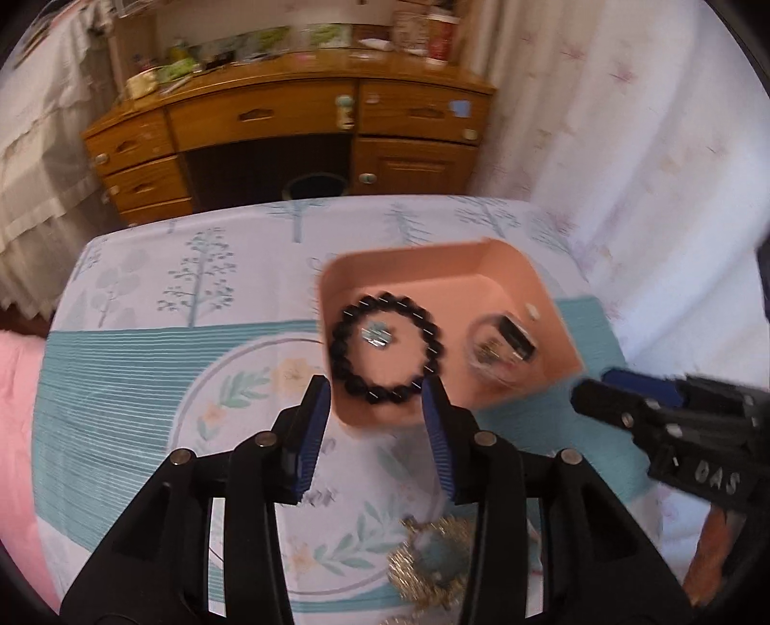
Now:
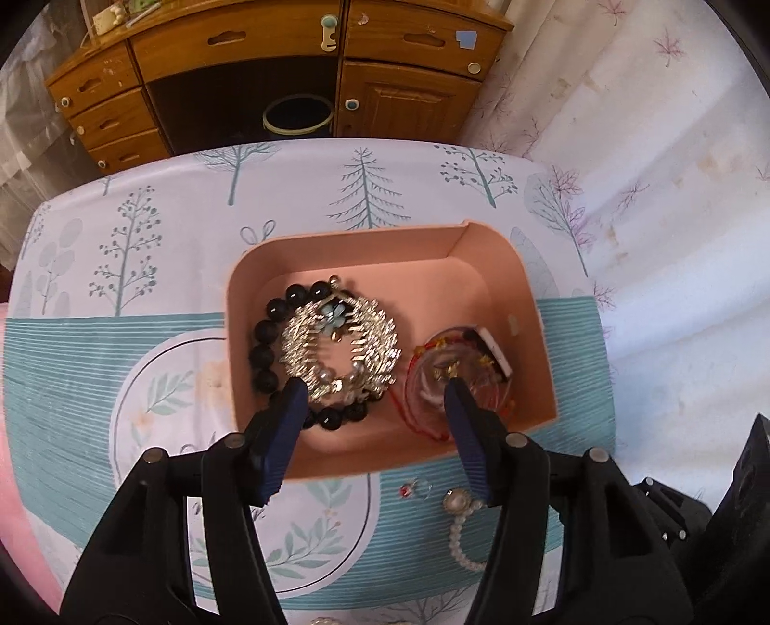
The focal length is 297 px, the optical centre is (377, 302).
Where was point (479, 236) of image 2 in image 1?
[497, 251]
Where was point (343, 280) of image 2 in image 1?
[398, 293]
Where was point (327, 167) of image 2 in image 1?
[371, 216]
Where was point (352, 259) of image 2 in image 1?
[404, 275]
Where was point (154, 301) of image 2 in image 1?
[230, 313]
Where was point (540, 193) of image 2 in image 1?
[537, 223]
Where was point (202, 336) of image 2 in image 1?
[280, 338]
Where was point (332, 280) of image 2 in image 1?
[391, 292]
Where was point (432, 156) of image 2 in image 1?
[449, 204]
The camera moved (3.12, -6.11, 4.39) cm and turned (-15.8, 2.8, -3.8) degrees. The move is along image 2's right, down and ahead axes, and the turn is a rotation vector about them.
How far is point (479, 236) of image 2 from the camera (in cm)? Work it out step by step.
Match in image 1: (497, 251)
Lens distortion: too large to triangulate
Depth ≈ 18.5 cm
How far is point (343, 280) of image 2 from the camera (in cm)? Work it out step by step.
Match in image 1: (398, 293)
Lens distortion: small
Without the rotation = (398, 293) rotated by (15.8, -2.8, 3.8) degrees = (387, 209)
Shift in y = 209 - 280 = -71 px
Pixels from centre = 209 - 302 = -93 px
Depth = (focal length × move down - pixels from centre × move ahead) / shift = (297 × (-6.11) - (-93) × 4.39) / (-71) = (-1814.67 - (-408.27)) / (-71) = -1406.4 / (-71) = 19.8 cm
